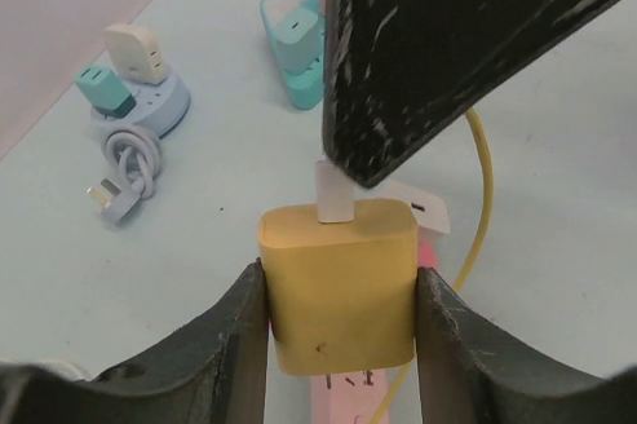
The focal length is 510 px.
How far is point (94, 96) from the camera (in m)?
0.490
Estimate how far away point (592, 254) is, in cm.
36.1
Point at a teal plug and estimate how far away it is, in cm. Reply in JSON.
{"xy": [104, 88], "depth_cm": 48.4}
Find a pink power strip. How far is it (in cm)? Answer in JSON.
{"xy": [344, 398], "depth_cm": 31.1}
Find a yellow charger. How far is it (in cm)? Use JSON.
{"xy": [339, 278], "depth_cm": 13.4}
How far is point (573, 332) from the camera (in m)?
0.336
